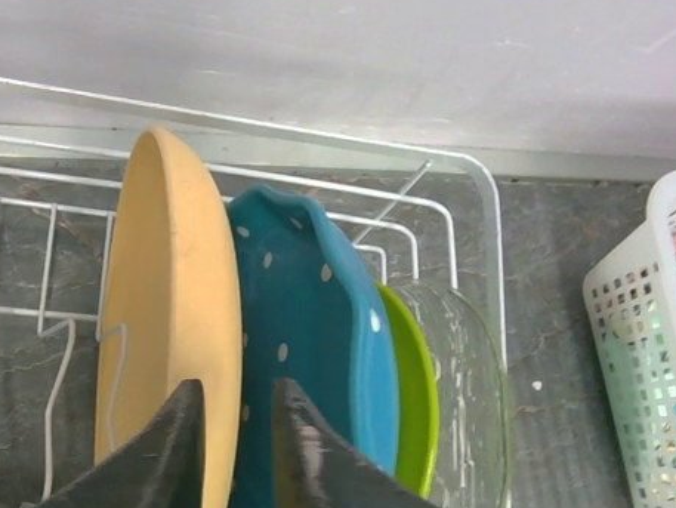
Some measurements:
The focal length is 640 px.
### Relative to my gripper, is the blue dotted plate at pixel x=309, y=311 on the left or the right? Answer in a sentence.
The lateral correction needed for the blue dotted plate at pixel x=309, y=311 is to the right.

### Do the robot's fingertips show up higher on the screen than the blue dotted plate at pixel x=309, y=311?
No.

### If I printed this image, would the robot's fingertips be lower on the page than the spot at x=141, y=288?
Yes.

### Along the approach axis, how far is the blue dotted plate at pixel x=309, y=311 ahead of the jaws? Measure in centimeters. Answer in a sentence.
The approach-axis offset between the TCP and the blue dotted plate at pixel x=309, y=311 is 7.0 centimeters.

